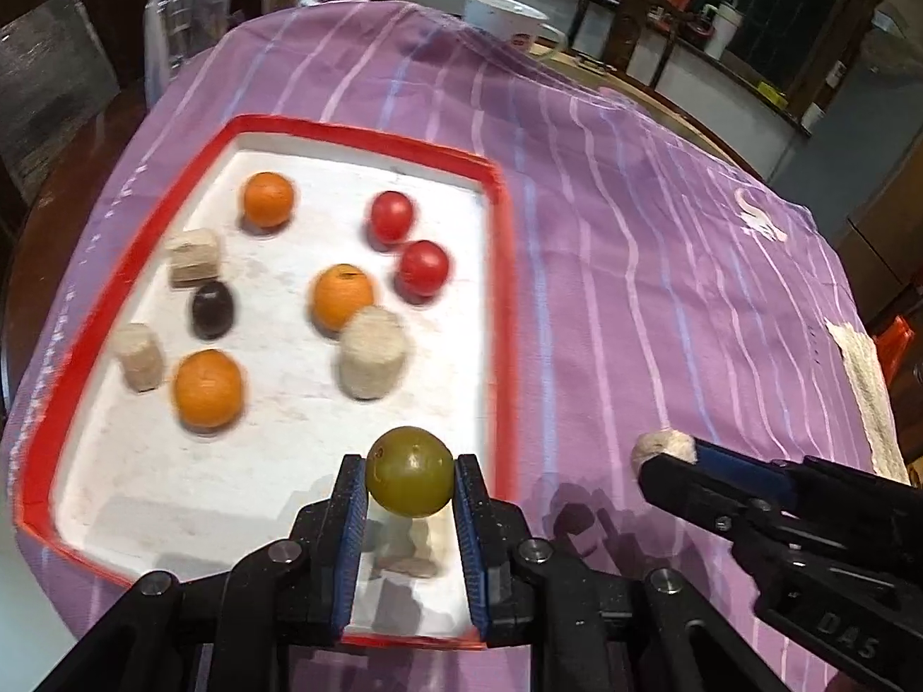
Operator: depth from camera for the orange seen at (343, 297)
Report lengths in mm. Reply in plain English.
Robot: The z-distance from the camera to the orange seen at (343, 297) is 203 millimeters.
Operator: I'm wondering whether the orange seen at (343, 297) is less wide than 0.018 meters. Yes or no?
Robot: No
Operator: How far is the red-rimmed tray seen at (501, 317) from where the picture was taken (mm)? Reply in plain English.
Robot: The camera sees the red-rimmed tray seen at (501, 317) at a depth of 226 millimeters.
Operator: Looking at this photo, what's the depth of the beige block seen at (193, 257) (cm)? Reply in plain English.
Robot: The camera is separated from the beige block seen at (193, 257) by 20.5 centimeters.
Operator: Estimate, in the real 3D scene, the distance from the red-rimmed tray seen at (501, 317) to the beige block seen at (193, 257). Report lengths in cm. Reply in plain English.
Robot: The red-rimmed tray seen at (501, 317) and the beige block seen at (193, 257) are 16.6 centimeters apart.
